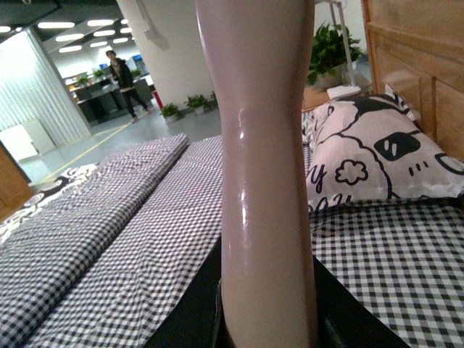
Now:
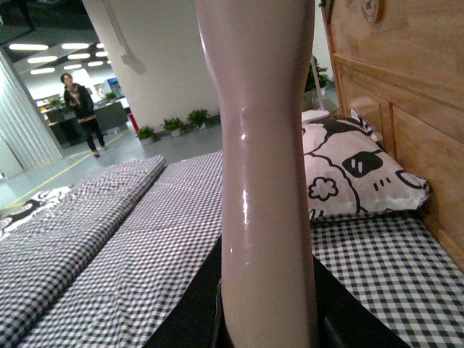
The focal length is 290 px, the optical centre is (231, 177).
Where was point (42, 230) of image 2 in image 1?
[70, 207]
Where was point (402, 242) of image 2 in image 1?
[438, 232]
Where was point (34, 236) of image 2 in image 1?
[62, 212]
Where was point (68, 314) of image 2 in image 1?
[94, 288]
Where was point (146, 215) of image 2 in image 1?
[169, 194]
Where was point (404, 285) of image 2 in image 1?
[438, 279]
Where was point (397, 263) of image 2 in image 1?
[431, 255]
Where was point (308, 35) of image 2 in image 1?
on the gripper
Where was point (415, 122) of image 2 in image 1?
[463, 99]
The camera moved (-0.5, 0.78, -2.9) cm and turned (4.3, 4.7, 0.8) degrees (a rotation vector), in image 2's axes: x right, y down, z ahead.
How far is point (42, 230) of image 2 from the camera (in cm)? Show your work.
In image 1: (70, 207)
Lens distortion: small
Without the rotation = (70, 207) rotated by (-4.3, -4.7, -0.8) degrees = (36, 234)
Parallax in x = 36 - 42 = -6 px, too small to triangulate
Depth ≈ 117.4 cm
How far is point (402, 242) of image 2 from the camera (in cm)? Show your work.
In image 1: (438, 232)
Lens distortion: small
Without the rotation = (438, 232) rotated by (-4.3, -4.7, -0.8) degrees = (408, 249)
Parallax in y = 249 - 242 = 7 px, too small to triangulate
Depth ≈ 63.0 cm
